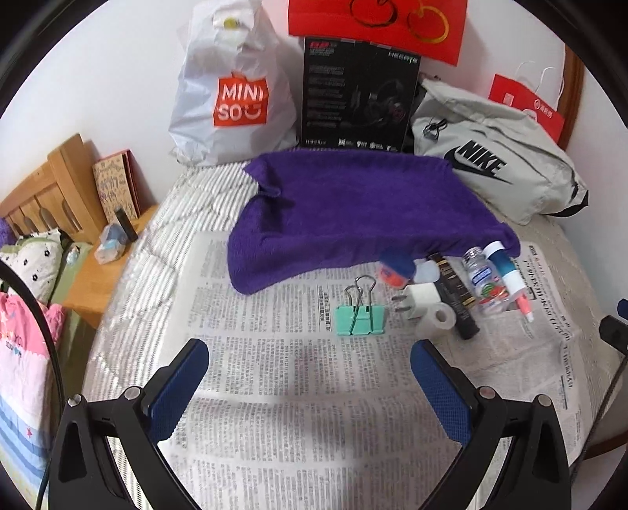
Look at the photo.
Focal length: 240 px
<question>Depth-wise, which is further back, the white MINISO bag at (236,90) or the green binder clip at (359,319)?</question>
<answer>That's the white MINISO bag.</answer>
